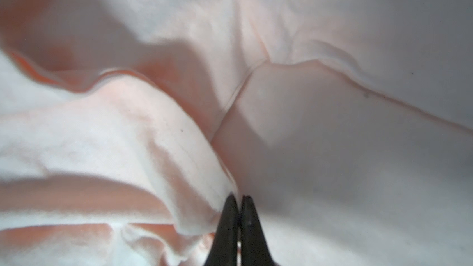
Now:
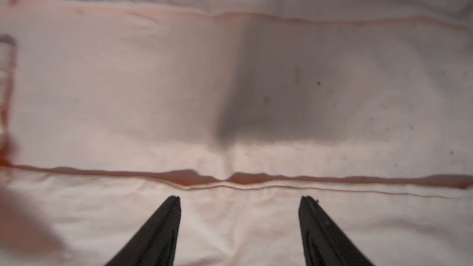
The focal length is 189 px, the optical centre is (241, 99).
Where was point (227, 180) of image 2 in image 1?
out of view
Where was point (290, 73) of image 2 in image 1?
out of view
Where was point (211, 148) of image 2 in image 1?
out of view
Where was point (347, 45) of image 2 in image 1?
out of view
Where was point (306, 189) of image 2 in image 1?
out of view
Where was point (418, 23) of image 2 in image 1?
out of view
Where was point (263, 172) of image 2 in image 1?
out of view
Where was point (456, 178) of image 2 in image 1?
out of view
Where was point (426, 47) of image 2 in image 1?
out of view
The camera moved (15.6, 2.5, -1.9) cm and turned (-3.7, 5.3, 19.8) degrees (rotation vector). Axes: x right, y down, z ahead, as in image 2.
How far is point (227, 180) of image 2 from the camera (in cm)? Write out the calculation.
Same point in image 1: out of view, so can't triangulate
Depth: about 14.2 cm
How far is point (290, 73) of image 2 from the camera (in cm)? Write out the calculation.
Same point in image 1: out of view, so can't triangulate
Depth: about 13.4 cm
